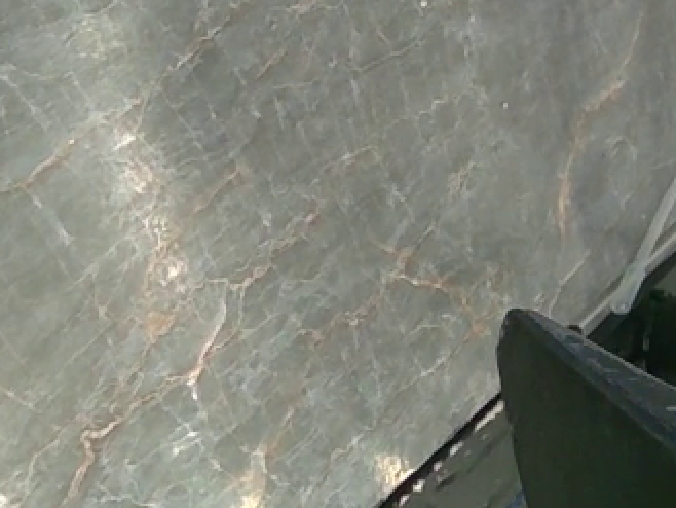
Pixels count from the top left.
Prompt: Compare the depth of point 181,42 and point 411,190; which is closer to the camera? Tell me briefly.
Response: Point 181,42.

Prompt: Check which of point 270,89 and point 674,89 is farther from the camera. Tell me briefly.
Response: I'd go with point 674,89.

Prompt: checking depth order, point 227,319 or point 385,194 nearer the camera? Tell me briefly.
Response: Pretty sure it's point 227,319.

Prompt: If I'm looking through this camera, how far away is point 97,25? Tell me briefly.
Response: It's roughly 288 millimeters from the lens.

